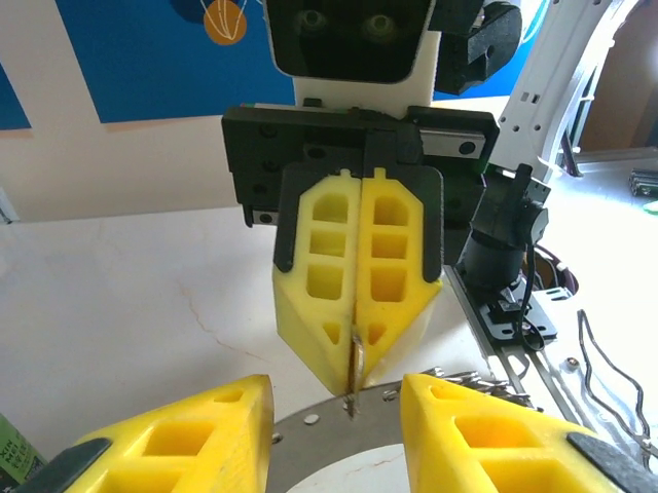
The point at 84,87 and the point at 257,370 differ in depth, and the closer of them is the point at 257,370.
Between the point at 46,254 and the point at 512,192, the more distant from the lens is the point at 46,254.
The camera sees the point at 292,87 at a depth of 646mm.
